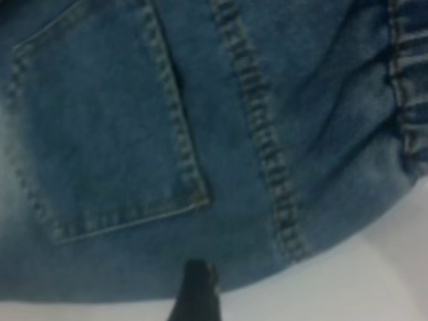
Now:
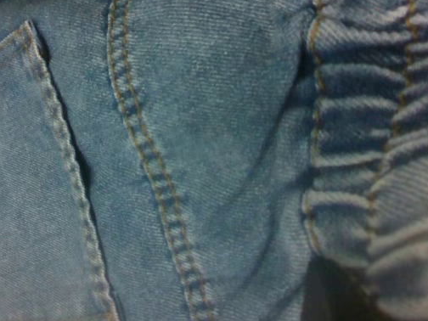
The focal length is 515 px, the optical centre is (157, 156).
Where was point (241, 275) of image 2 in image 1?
[310, 140]
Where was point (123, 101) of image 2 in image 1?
[220, 12]
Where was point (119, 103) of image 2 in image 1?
[216, 14]
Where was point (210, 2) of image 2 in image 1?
out of view
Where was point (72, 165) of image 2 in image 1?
[167, 74]
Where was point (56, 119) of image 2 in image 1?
[154, 39]
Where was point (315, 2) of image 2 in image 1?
out of view
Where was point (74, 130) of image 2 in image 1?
[171, 45]
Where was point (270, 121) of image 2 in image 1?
[337, 18]
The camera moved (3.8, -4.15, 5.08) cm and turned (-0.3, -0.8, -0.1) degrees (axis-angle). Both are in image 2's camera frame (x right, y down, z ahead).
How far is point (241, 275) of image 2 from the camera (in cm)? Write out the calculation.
Match in image 1: (310, 140)
Lens distortion: small
Without the rotation = (310, 140) rotated by (0.3, 0.8, 0.1) degrees = (318, 138)
Parallax in y = 138 - 275 = -137 px
Pixels from centre = 138 - 156 = -18 px
Depth = (focal length × move down - pixels from centre × move ahead) / parallax = (515 × (-4.15) - (-18) × 5.08) / (-137) = (-2137.25 - (-91.44)) / (-137) = -2045.81 / (-137) = 14.9 cm
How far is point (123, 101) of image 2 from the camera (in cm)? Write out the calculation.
Match in image 1: (220, 12)
Lens distortion: small
Without the rotation = (220, 12) rotated by (0.3, 0.8, 0.1) degrees = (228, 9)
Parallax in x = 228 - 123 = 105 px
Pixels from centre = 228 - 157 = 71 px
Depth = (focal length × move right - pixels from centre × move ahead) / parallax = (515 × 3.8 - 71 × 5.08) / 105 = (1957 - 360.68) / 105 = 1596.32 / 105 = 15.2 cm
